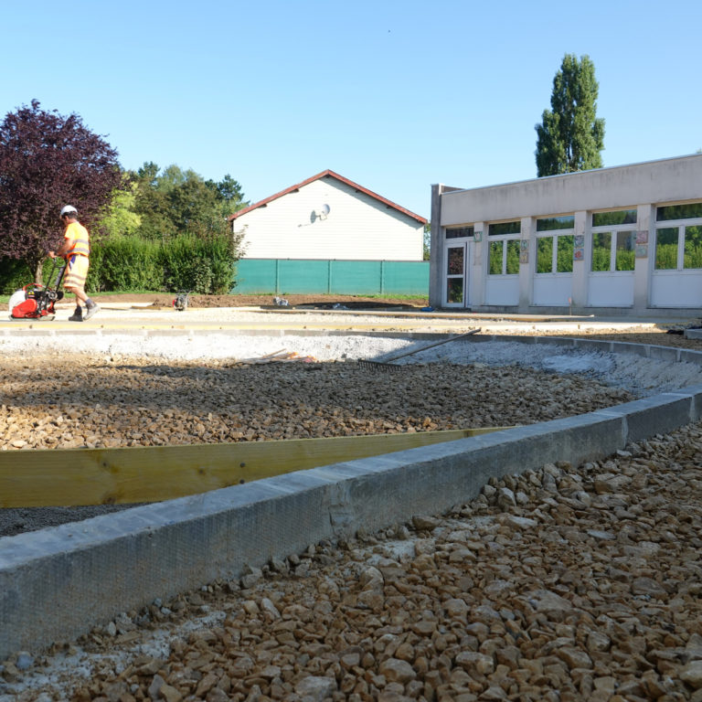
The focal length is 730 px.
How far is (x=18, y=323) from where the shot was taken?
12.0m

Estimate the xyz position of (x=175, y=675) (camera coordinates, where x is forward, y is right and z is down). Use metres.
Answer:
(1.82, -0.44, 0.81)

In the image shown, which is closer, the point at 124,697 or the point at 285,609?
the point at 124,697

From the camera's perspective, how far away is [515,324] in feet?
45.4

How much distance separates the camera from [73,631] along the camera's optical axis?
2.01m

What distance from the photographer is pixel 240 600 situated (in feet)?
7.48

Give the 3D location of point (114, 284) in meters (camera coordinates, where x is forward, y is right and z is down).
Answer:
(32.53, -10.55, -2.96)

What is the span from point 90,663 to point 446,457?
166cm

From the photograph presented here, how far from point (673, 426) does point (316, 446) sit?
2.46 meters

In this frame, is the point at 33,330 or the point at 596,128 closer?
the point at 33,330

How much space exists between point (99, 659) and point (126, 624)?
161 mm

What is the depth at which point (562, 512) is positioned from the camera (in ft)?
10.1

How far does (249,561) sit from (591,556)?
1.20 metres

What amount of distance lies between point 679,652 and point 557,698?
1.38 feet

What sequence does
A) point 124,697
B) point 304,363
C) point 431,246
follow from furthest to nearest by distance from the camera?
1. point 431,246
2. point 304,363
3. point 124,697

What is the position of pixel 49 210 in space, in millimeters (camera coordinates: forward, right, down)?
(25625, -10590, -4934)

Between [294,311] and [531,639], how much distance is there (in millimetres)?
19601

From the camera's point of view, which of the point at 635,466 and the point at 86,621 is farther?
the point at 635,466

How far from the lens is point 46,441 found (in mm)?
4824

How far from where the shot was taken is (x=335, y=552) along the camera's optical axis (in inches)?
105

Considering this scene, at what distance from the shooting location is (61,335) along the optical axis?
11.2 metres

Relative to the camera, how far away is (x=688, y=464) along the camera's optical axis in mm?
3930

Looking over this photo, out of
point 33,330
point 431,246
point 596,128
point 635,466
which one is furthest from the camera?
point 596,128
